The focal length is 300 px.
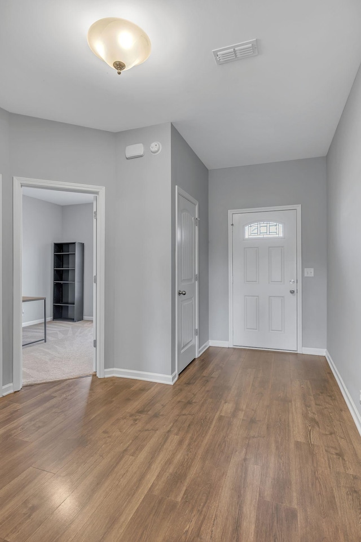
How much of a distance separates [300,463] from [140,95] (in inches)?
119

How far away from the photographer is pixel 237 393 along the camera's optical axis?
2.93 meters

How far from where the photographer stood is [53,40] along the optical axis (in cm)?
199

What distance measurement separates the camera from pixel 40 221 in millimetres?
7059

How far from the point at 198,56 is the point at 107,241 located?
1937 millimetres

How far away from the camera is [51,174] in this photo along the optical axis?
3098 millimetres

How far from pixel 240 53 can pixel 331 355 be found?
3.27 meters

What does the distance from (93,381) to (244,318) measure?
2.30m

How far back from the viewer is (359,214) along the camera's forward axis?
229 centimetres

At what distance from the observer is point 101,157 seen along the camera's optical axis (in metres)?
3.35

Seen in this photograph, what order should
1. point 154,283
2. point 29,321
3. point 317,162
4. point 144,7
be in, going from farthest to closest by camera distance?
point 29,321, point 317,162, point 154,283, point 144,7

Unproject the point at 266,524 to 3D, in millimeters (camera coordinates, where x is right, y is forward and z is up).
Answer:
(403, 1424, -1186)

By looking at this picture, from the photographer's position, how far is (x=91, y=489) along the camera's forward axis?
1644mm

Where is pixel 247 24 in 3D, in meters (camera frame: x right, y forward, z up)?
(0.41, 1.87, 1.52)

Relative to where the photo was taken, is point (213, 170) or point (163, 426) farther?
point (213, 170)

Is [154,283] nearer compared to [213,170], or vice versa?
[154,283]

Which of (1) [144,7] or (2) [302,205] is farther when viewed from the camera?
(2) [302,205]

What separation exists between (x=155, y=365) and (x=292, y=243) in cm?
253

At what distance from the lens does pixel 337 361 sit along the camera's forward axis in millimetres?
3252

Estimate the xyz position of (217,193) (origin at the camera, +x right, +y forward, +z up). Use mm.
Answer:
(565, 4648, 1187)

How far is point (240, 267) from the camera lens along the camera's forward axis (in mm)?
4523

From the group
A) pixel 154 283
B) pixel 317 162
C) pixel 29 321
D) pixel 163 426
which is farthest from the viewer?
pixel 29 321

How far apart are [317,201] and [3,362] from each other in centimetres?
418
